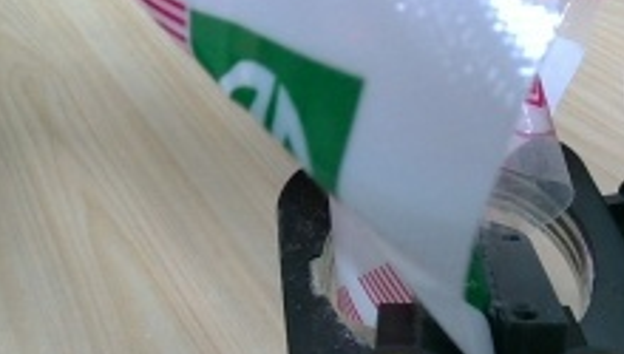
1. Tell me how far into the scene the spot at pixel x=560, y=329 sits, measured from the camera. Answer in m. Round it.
0.07
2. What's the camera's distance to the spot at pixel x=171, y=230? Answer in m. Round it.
0.25
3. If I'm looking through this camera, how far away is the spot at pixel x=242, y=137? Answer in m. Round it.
0.29
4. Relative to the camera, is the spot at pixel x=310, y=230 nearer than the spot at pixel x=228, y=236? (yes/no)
Yes
